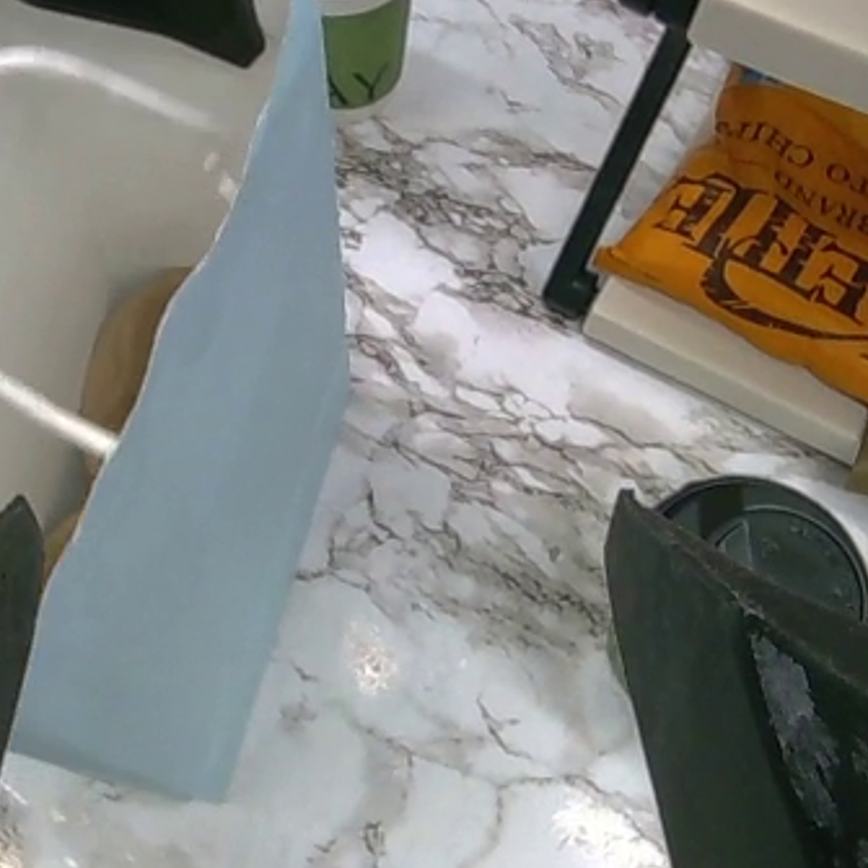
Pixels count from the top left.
Operator: gripper has to go left to reach the takeout coffee at (768, 537)? Yes or no?
Robot: No
Operator: Distance the end effector must still advance to come level with the takeout coffee at (768, 537) (centimetres)? Number only.
Robot: 11.2
